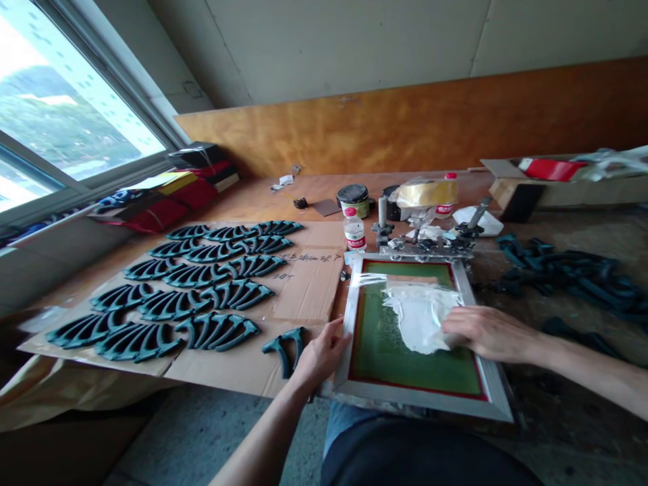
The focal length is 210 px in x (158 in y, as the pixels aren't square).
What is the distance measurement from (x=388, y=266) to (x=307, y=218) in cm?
53.7

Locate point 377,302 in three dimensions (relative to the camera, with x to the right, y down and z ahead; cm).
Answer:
(12.1, 17.4, 45.7)

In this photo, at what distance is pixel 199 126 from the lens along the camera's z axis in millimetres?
1216

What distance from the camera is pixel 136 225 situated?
102.7 cm

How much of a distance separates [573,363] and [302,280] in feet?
1.857

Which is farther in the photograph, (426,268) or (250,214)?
(250,214)

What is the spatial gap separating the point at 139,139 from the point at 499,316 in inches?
88.84

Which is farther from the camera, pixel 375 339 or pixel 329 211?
pixel 329 211

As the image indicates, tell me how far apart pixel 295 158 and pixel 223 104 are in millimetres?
753

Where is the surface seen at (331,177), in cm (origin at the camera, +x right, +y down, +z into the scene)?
(5.2, -54.7, 128.1)

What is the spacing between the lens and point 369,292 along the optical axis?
1.564 feet

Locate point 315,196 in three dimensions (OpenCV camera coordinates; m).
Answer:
(-0.039, -0.330, 1.099)

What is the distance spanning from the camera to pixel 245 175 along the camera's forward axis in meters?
1.513

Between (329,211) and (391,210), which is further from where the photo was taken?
(329,211)

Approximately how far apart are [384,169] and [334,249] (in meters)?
0.839

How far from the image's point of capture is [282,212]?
1015 mm

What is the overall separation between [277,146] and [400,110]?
69.7 cm

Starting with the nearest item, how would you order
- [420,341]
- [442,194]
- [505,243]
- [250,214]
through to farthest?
1. [442,194]
2. [420,341]
3. [505,243]
4. [250,214]

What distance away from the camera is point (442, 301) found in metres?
0.422

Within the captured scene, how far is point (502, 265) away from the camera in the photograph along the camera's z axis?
559 mm

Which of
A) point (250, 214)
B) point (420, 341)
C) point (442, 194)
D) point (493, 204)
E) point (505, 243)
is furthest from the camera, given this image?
point (250, 214)

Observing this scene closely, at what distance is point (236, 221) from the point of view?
3.329ft

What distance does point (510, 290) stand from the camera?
0.489 meters
